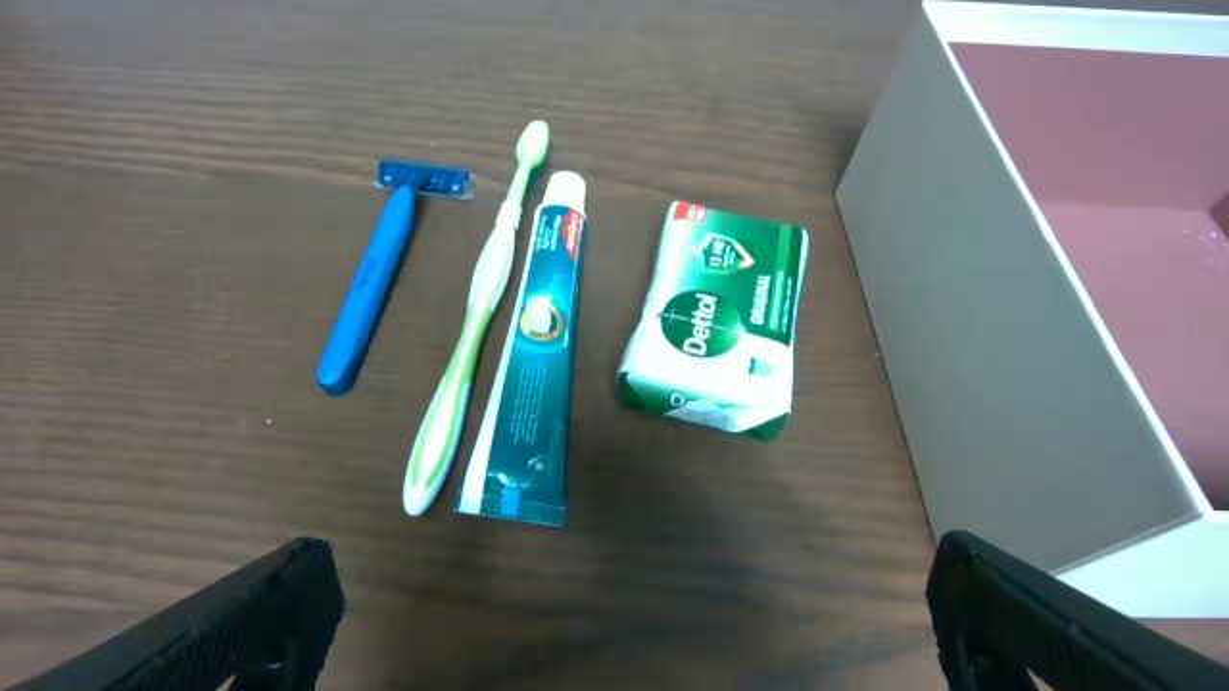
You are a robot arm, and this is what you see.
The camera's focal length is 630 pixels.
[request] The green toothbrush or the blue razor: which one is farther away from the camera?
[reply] the blue razor
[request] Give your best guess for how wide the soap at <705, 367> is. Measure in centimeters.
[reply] 5.2 cm
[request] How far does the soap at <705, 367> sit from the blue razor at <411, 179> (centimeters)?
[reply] 16.1 cm
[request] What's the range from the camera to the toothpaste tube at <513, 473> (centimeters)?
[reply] 19.9 cm
